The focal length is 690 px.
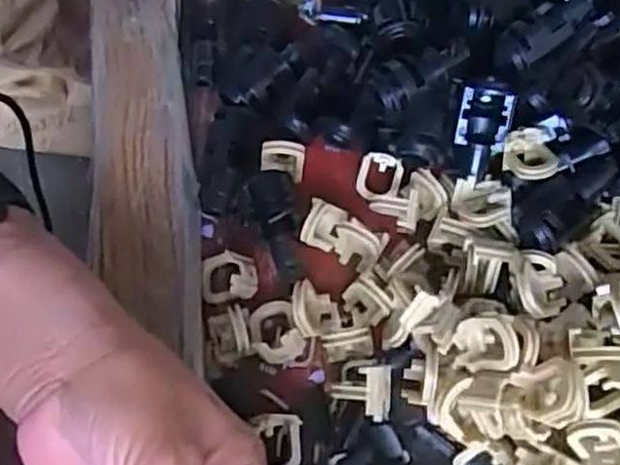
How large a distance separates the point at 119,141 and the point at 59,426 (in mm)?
145

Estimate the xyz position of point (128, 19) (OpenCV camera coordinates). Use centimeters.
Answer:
(-9.5, -11.4, 36.1)

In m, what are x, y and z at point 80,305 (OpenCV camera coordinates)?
(-0.080, 0.024, 0.259)

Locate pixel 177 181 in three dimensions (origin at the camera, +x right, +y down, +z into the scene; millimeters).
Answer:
(-63, -27, 340)

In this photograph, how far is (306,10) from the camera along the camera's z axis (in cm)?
38.6

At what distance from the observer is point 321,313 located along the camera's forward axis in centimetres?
32.5

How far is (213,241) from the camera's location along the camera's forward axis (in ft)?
1.12

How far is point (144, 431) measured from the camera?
0.774 feet

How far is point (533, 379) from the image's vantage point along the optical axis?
0.28 meters

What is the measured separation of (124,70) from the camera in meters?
0.35

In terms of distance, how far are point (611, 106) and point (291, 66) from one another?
0.529ft

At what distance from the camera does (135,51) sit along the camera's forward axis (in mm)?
357

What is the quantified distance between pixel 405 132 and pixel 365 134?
0.82 inches

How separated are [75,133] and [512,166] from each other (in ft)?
2.68

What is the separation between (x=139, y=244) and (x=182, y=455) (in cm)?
12.1

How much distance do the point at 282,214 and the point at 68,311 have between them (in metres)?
0.12

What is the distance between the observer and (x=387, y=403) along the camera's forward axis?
0.991 ft

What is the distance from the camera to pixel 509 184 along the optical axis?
1.056 feet
